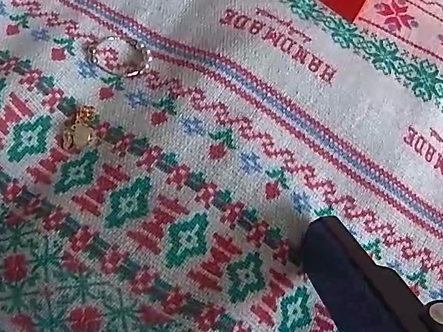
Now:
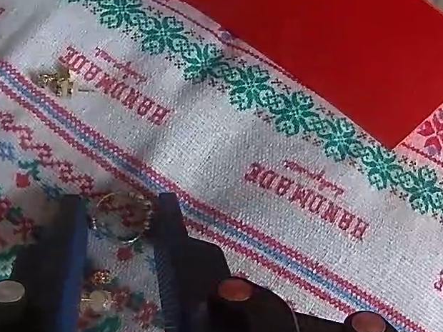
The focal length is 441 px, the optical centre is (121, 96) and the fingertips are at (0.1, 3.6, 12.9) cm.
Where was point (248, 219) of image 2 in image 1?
[225, 52]
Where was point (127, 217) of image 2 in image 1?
[110, 60]
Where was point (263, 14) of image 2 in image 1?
out of view
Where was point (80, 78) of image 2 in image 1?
out of view
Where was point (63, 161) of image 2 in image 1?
[50, 12]
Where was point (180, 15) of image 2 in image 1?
out of view
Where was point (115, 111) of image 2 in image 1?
out of view
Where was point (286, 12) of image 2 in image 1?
out of view
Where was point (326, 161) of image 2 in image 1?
[292, 16]
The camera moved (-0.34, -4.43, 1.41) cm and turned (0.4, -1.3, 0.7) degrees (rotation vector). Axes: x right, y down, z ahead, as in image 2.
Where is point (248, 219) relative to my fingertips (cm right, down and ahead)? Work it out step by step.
Match in image 1: (225, 52)
Lens distortion: noticeable, but triangulation still works here
Without the rotation = (225, 52) rotated by (-0.4, 1.3, -0.7) degrees = (235, 54)
Parallax in y = 54 - 219 = -165 px
Pixels from centre = 54 - 96 = -42 px
Depth = (focal length × move down - pixels from centre × move ahead) / parallax = (441 × (-4.43) - (-42) × 1.41) / (-165) = (-1953.63 - (-59.22)) / (-165) = -1894.41 / (-165) = 11.5 cm
Right of the camera ≈ 3.5 cm
Down from the camera ≈ 3.4 cm
From the fingertips = (right, down, depth) - fingertips = (3.5, 3.4, 11.5) - (0.1, 3.6, 12.9) = (3.4, -0.2, -1.4) cm
Would the fingertips close on that exact spot? maybe
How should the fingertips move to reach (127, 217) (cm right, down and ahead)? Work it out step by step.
Match in image 1: (110, 60)
Lens distortion: small
Without the rotation = (110, 60) rotated by (-0.4, 1.3, -0.7) degrees = (120, 63)
Parallax in y = 63 - 217 = -154 px
Pixels from centre = 63 - 96 = -33 px
Depth = (focal length × move down - pixels from centre × move ahead) / parallax = (441 × (-4.43) - (-33) × 1.41) / (-154) = (-1953.63 - (-46.53)) / (-154) = -1907.1 / (-154) = 12.4 cm
Right of the camera = (x - centre x) × depth / focal length = (127 - 121) × 12.4 / 441 = 0.2 cm
Down from the camera = (y - centre y) × depth / focal length = (217 - 96) × 12.4 / 441 = 3.4 cm
From the fingertips = (right, down, depth) - fingertips = (0.2, 3.4, 12.4) - (0.1, 3.6, 12.9) = (0.1, -0.2, -0.5) cm
Would the fingertips close on that exact spot? yes
